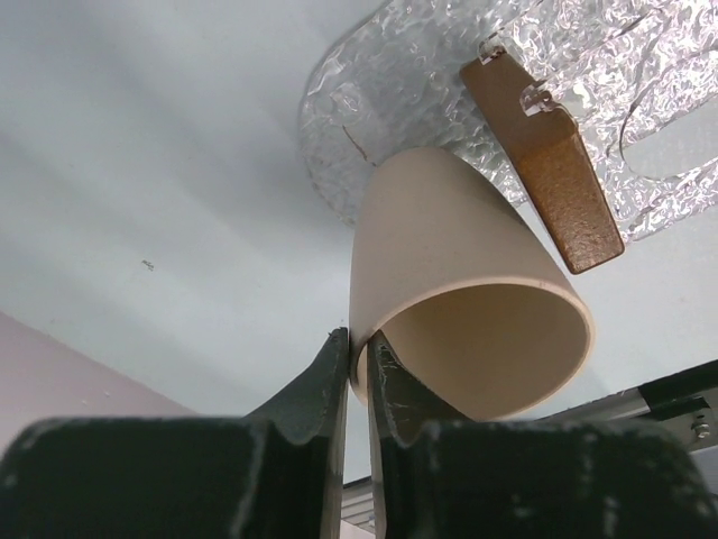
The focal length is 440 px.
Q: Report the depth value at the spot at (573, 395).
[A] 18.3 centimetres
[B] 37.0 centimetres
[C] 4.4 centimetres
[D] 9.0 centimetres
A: B
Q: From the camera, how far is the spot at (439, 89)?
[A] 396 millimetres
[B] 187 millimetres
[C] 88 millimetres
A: B
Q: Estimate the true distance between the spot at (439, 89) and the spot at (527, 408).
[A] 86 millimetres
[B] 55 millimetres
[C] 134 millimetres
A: C
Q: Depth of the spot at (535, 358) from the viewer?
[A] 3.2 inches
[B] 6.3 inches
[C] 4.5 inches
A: B
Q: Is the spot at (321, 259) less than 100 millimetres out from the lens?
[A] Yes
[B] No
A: B
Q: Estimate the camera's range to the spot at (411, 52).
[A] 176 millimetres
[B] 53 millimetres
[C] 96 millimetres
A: A
